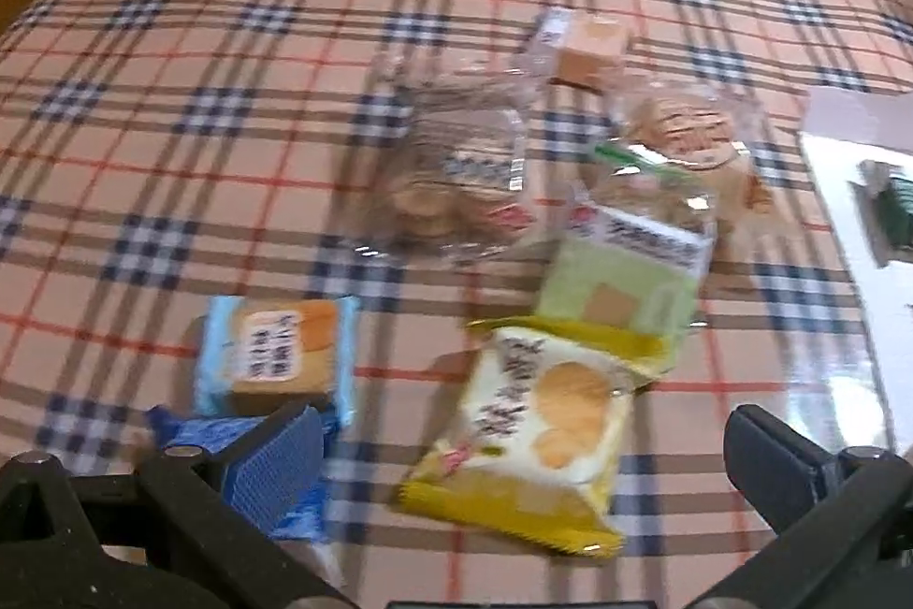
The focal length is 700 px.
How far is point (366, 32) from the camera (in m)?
0.412
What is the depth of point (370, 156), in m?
0.335
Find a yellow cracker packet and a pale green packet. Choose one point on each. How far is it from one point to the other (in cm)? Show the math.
Yellow cracker packet: pixel (526, 460), depth ~ 21.4 cm
Pale green packet: pixel (630, 266), depth ~ 25.4 cm
Offset across the image ~ 7.2 cm
Depth offset = 25.4 - 21.4 = 4.0 cm
Total distance = sqrt(offset across the image**2 + depth offset**2) = sqrt(7.2**2 + 4.0**2) = 8.2 cm
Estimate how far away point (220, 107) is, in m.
0.347
